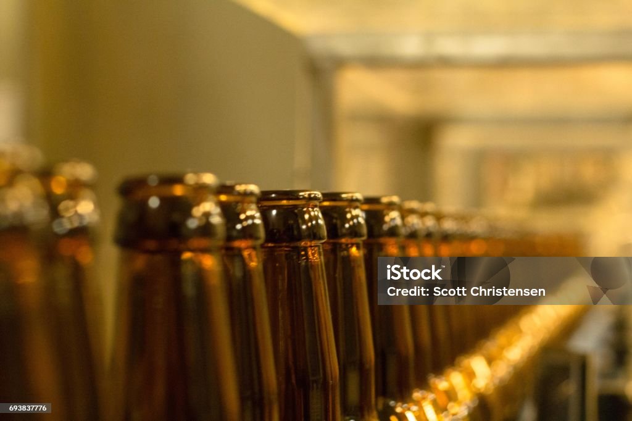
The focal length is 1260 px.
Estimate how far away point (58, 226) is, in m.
0.355
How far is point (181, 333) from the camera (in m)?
0.355
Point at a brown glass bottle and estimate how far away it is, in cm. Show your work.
Position in the image: (74, 286)
Edges: (66, 162), (81, 418)
Size in pixels = sqrt((81 - 66)**2 + (418 - 162)**2) = 256 px
Actual size ~ 7.3 cm
Distance = focal length * actual size / size in pixels = 1260 * 7.3 / 256 = 35.9 cm
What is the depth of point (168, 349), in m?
0.356
